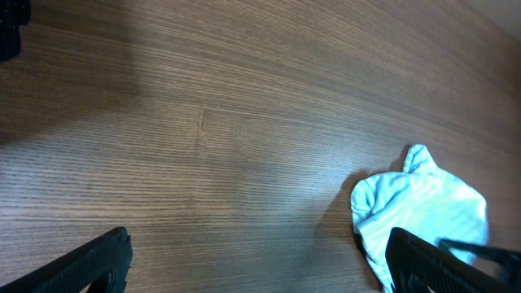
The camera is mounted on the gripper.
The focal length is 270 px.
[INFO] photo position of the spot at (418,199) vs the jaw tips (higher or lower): higher
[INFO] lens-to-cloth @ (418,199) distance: 13.2 inches
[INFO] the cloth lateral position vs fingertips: 8.0 inches to the right
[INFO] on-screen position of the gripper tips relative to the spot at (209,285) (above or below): above
